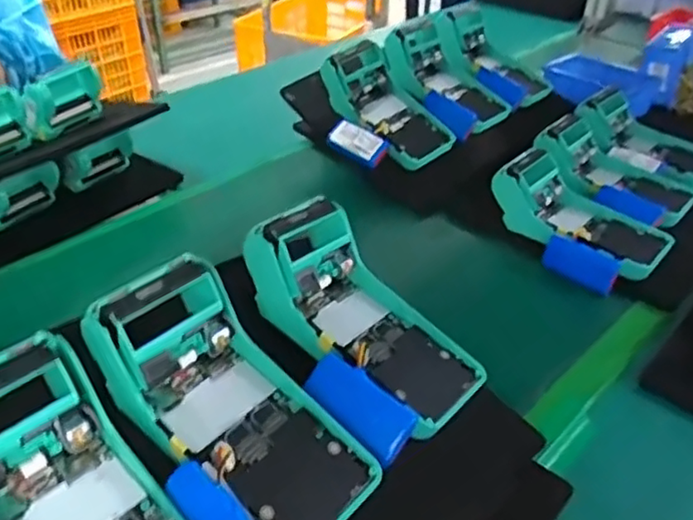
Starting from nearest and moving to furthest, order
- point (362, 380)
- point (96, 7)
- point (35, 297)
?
point (362, 380)
point (35, 297)
point (96, 7)

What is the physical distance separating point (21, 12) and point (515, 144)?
664 mm

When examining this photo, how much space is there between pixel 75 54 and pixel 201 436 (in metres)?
1.97

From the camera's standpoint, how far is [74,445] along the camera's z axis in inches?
12.30

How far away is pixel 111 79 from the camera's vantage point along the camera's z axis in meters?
2.16

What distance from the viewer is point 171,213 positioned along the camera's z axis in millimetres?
750

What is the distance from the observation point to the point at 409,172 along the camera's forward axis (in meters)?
0.74

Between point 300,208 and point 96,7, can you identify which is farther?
point 96,7

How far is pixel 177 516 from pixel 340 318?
0.560 feet

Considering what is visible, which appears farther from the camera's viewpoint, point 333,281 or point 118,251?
point 118,251

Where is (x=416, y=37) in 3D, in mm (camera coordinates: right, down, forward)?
(90, -287, 825)

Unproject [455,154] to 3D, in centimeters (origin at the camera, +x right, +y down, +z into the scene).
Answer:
(13.1, -12.7, 76.8)

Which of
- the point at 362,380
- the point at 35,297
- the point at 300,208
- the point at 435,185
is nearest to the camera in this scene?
the point at 362,380

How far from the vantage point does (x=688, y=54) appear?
38.46 inches

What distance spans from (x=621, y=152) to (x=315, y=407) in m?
0.57

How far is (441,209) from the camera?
2.455 feet

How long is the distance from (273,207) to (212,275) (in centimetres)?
46.4

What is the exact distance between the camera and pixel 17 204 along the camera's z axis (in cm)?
68.3

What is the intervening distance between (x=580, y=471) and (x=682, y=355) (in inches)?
5.86

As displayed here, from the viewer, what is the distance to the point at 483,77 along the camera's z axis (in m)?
0.83

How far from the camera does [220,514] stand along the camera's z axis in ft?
0.99

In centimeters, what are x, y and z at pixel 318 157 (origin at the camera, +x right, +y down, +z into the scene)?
(-3.7, -13.5, 84.2)

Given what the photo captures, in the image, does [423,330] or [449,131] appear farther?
[449,131]
